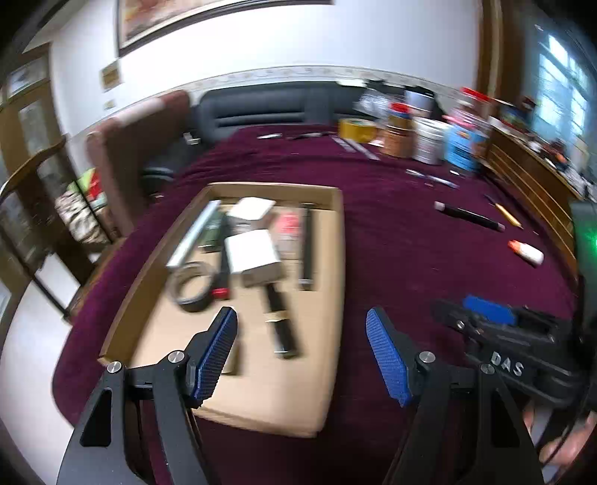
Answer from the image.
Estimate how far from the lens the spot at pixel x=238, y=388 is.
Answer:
16.4 cm
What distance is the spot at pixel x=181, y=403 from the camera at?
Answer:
5.2 cm
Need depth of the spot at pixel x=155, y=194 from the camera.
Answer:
115.1 cm
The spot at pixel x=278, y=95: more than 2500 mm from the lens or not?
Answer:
No
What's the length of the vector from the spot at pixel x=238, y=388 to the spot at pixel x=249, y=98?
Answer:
158.3 cm
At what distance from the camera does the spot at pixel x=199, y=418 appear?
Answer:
14.3 cm
